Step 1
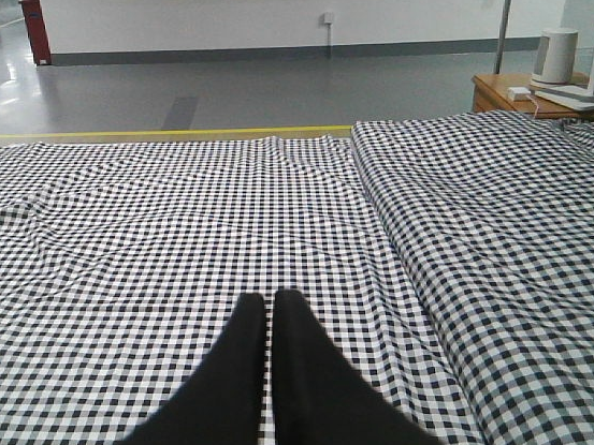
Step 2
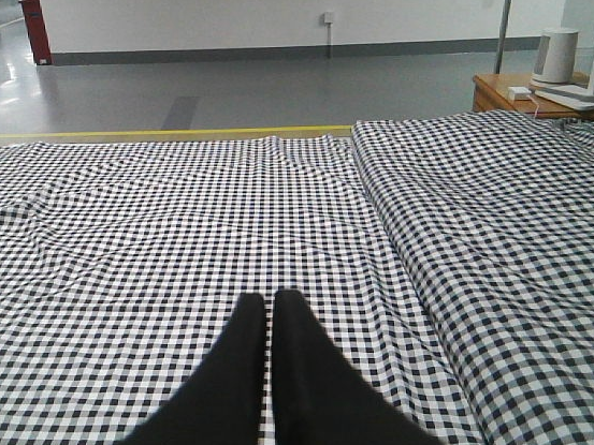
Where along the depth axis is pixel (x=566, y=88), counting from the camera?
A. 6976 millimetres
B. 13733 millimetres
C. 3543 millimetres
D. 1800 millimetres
D
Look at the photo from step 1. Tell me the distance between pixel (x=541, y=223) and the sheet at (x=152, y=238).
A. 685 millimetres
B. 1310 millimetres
A
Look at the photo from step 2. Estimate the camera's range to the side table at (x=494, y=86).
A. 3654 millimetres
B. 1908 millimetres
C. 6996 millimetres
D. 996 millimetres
B
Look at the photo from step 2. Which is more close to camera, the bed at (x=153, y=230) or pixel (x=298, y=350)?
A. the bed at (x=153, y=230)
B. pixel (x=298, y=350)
B
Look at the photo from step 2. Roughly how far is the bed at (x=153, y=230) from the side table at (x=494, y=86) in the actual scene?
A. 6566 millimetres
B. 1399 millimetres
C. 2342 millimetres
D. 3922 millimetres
B
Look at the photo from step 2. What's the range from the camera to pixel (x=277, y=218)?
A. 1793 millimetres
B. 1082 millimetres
B
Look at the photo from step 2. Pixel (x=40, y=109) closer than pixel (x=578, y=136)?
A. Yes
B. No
B
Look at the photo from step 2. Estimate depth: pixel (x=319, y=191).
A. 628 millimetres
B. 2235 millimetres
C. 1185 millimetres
C
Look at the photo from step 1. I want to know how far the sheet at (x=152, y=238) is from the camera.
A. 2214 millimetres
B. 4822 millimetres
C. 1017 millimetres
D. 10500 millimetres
C
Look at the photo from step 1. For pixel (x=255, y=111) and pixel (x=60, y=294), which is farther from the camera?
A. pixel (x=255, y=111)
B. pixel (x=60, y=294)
A
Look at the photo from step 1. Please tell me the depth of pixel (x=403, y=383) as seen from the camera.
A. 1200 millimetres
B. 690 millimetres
B
